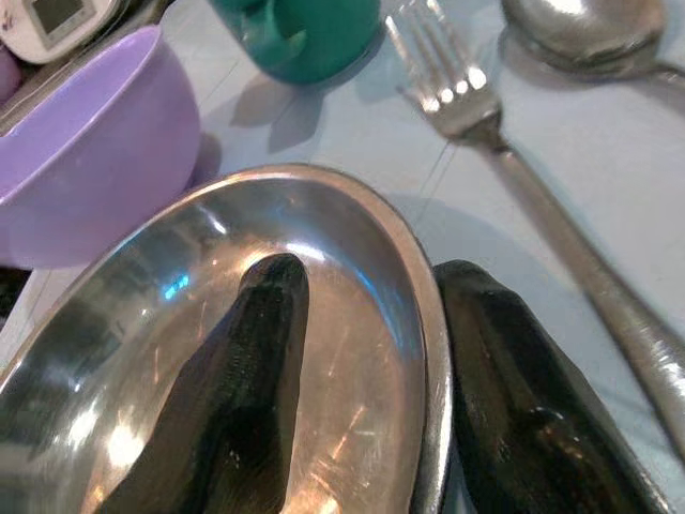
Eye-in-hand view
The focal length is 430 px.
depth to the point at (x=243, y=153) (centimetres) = 22
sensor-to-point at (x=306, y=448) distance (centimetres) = 12
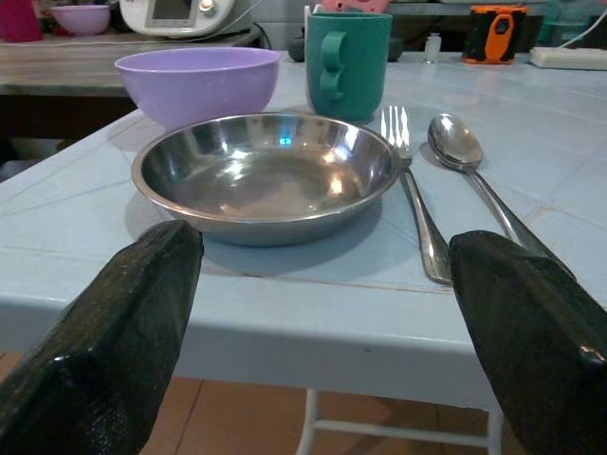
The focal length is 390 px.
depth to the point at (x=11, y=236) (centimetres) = 22
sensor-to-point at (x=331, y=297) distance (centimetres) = 18
